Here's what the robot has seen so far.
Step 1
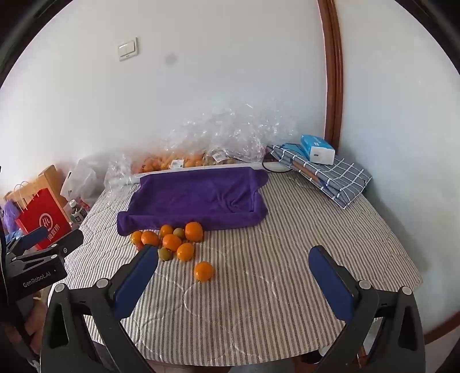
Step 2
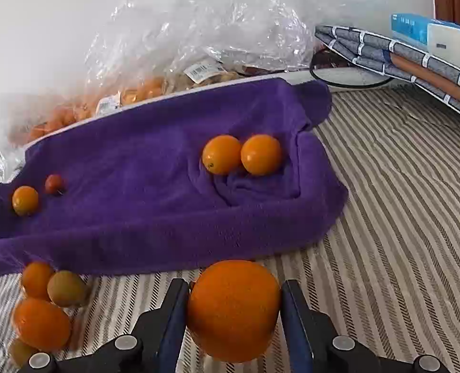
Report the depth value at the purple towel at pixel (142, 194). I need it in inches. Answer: approximately 9.8 inches
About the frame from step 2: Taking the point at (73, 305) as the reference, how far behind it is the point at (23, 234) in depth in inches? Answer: approximately 3.1 inches
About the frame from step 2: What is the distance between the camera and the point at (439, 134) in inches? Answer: approximately 9.2 inches
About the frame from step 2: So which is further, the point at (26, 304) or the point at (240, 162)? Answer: the point at (240, 162)
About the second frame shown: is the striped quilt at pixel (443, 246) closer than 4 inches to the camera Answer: no
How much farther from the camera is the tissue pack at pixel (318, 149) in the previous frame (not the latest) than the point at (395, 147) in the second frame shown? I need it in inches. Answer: 10.7 inches
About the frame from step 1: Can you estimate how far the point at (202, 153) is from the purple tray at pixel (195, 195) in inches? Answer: approximately 8.6 inches
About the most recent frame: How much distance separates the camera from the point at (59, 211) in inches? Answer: approximately 10.4 inches
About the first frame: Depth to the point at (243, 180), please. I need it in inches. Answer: approximately 20.2 inches
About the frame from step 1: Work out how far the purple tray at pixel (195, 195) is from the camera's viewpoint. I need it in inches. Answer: approximately 19.1 inches
